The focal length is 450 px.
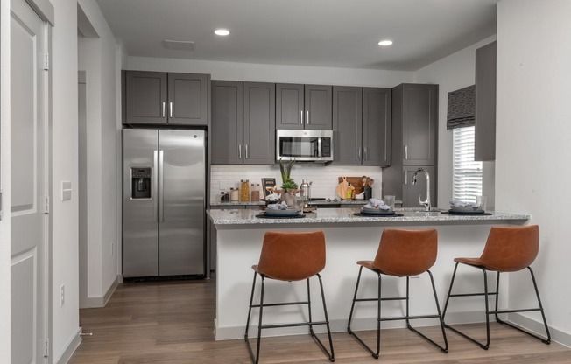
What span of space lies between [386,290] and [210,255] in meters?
2.48

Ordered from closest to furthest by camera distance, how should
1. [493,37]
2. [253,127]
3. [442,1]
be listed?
[442,1], [493,37], [253,127]

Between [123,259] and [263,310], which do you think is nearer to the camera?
[263,310]

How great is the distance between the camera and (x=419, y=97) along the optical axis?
18.9 ft

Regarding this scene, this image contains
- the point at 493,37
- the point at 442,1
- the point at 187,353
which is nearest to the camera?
the point at 187,353

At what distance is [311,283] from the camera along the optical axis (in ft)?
11.5

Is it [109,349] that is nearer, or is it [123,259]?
[109,349]

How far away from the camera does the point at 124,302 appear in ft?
14.4

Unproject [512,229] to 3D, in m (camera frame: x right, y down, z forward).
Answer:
(1.61, 0.34, 3.20)

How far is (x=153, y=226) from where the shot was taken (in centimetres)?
524

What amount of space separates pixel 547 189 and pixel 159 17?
3.66 metres

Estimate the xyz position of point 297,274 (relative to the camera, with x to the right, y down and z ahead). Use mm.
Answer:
(76, 591, 2881)

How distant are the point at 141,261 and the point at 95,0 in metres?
2.83

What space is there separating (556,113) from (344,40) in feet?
7.77

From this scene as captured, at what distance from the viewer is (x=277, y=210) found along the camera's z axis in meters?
3.28

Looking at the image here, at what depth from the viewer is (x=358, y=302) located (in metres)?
3.62

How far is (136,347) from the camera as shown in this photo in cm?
321

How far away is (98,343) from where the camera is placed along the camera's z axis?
329 cm

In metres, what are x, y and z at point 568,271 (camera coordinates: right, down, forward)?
(2.05, 0.65, 3.27)

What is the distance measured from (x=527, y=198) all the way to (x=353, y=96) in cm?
287

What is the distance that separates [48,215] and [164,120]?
2.89 metres

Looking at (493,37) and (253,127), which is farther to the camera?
(253,127)

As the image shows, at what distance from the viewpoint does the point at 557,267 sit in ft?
11.0
